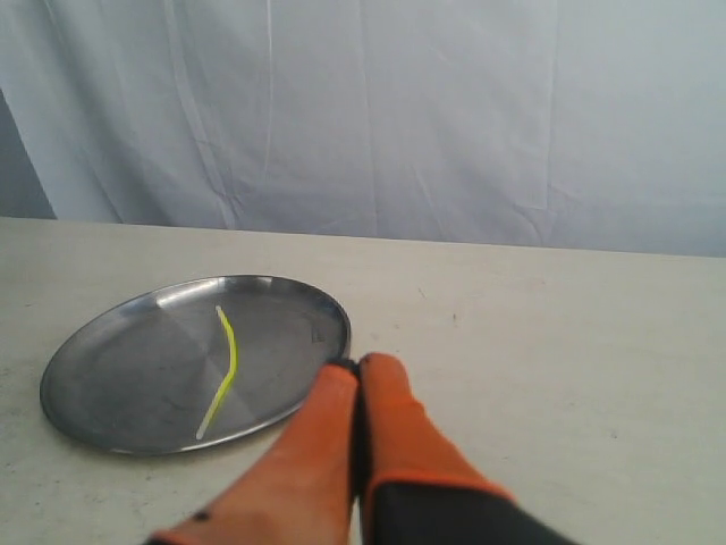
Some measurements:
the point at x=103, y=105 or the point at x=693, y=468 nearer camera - The point at x=693, y=468.
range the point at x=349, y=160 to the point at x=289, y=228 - 170 millimetres.
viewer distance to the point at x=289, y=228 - 933 millimetres.
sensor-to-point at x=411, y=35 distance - 733 millimetres.
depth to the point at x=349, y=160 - 840 millimetres.
